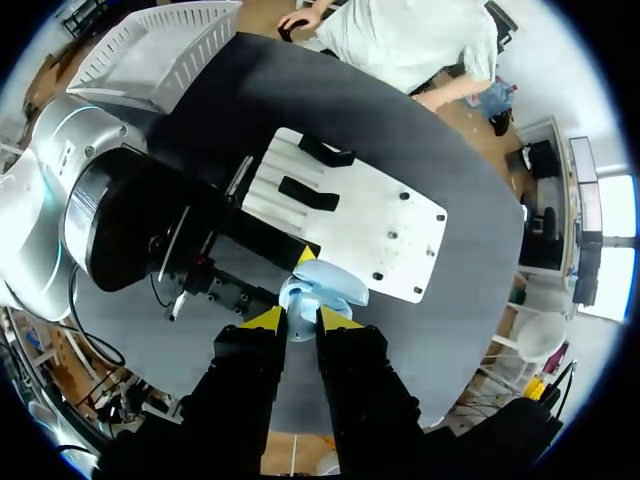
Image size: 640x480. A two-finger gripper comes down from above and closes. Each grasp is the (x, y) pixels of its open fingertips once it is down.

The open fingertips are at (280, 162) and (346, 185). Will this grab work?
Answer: No

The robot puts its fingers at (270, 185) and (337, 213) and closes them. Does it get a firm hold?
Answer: Yes

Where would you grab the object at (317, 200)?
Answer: [[276, 179], [335, 213]]

